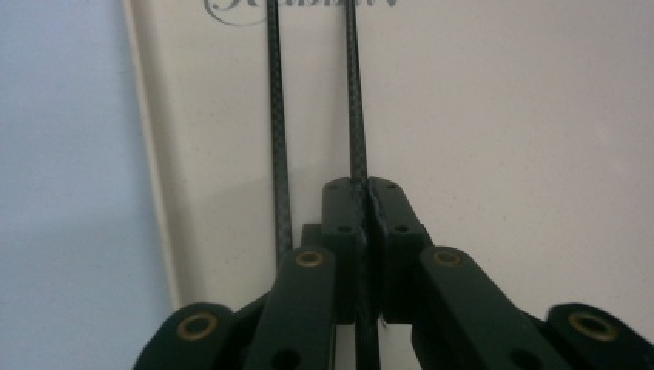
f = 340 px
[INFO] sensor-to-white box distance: 16.5 cm.
